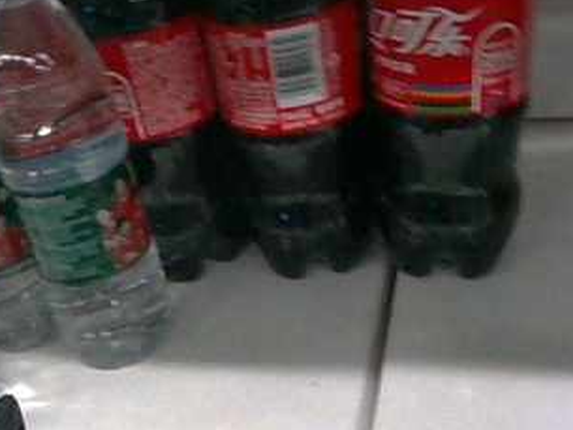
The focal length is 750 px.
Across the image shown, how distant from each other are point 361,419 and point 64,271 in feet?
0.526

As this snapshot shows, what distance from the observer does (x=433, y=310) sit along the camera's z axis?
397mm

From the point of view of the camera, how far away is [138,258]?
382mm

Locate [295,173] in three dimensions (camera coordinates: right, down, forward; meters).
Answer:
(0.004, -0.022, 0.399)

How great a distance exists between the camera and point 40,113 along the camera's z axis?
0.324 m

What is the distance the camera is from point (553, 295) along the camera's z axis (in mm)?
397

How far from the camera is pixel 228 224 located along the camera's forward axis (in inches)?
17.80

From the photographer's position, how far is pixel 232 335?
410 mm

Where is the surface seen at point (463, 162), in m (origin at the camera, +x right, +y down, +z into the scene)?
(0.087, -0.026, 0.378)

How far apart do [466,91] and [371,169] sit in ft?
0.263

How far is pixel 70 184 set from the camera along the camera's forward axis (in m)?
0.339

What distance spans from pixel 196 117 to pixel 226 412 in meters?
0.158

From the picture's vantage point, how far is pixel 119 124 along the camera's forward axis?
14.11 inches

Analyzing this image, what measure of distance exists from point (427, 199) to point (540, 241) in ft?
0.298

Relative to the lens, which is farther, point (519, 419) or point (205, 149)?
point (205, 149)
